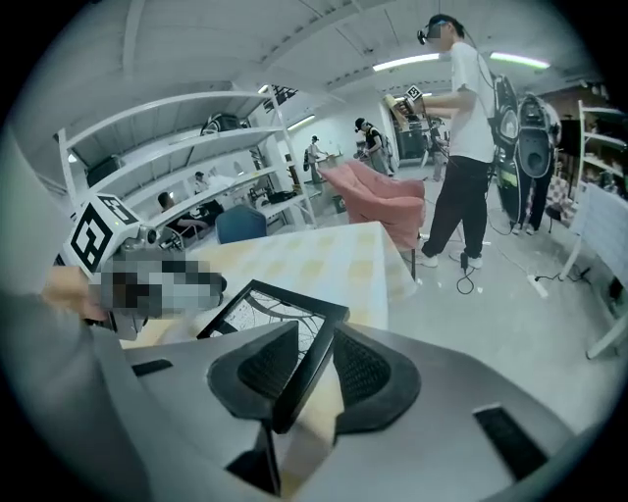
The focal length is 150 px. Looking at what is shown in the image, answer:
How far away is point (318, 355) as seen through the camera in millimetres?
106

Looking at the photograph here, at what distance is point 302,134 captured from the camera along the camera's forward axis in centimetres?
461.9

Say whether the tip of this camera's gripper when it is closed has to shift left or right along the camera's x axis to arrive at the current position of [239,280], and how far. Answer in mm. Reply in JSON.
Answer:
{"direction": "left", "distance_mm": 134}

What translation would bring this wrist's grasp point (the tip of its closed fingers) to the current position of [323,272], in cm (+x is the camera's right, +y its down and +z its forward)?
(1.9, -2.1, 10.2)

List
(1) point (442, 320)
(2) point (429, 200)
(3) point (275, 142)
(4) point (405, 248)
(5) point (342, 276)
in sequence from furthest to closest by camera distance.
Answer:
(2) point (429, 200)
(3) point (275, 142)
(4) point (405, 248)
(1) point (442, 320)
(5) point (342, 276)

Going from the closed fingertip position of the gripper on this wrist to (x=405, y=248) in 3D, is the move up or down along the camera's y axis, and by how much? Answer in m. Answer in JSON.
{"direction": "up", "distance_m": 0.061}

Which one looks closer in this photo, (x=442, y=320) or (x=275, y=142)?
(x=442, y=320)

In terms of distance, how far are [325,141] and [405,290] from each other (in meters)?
5.659

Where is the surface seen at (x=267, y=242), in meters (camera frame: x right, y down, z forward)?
(-0.119, -0.017, 0.362)

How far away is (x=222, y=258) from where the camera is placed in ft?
1.258

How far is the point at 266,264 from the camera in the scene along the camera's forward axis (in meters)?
0.276

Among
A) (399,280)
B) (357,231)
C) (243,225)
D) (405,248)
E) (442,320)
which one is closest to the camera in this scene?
(357,231)

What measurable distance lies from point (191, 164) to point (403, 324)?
238.7cm

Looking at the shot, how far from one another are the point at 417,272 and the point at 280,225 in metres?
2.064

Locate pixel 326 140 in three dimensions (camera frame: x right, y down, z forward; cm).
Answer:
(39.6, -378.7, 445.2)

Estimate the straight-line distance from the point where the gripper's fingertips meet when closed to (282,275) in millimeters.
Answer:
135

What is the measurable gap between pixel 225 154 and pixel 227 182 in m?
0.794

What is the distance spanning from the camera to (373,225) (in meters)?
0.267

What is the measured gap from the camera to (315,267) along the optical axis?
222mm

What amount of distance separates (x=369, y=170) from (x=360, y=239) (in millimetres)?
1334

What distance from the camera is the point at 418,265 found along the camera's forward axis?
1.073 metres

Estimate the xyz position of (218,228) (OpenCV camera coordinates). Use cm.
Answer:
(-76.3, -16.4, 104.5)

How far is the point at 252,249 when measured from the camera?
35.9cm

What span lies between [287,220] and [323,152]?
3.774 metres

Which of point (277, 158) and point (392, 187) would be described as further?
point (277, 158)

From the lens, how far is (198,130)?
69.79 inches
